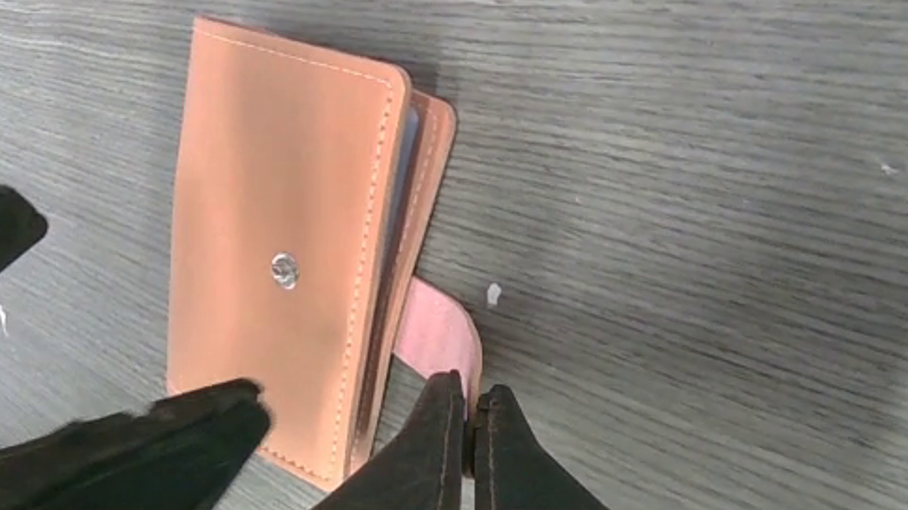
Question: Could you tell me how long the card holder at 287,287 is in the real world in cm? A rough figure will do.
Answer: 11

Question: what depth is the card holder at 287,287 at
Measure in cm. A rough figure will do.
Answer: 18

